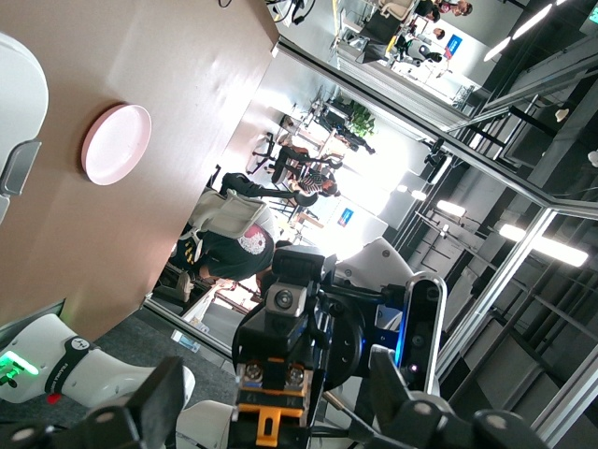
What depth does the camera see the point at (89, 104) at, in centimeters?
63.8 centimeters, roughly.

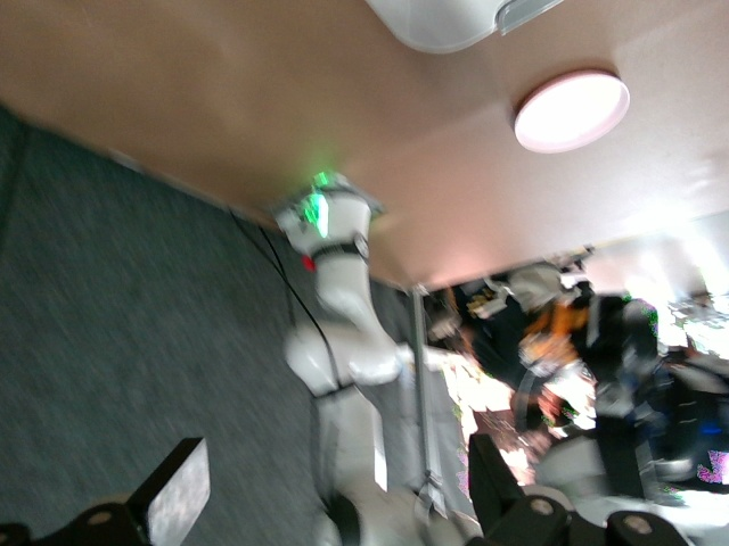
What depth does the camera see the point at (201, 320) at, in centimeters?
91.6 centimeters, roughly.

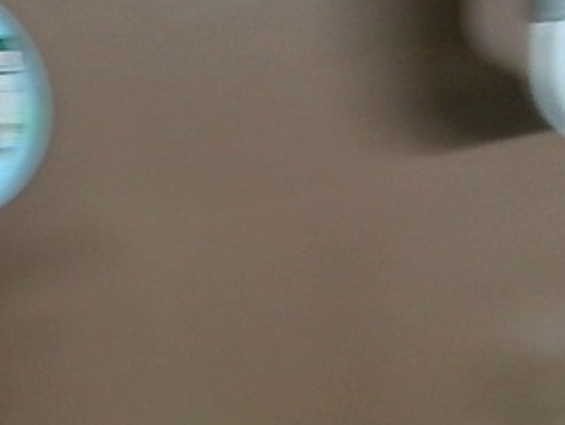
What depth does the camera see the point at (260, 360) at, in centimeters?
66.0 centimeters, roughly.

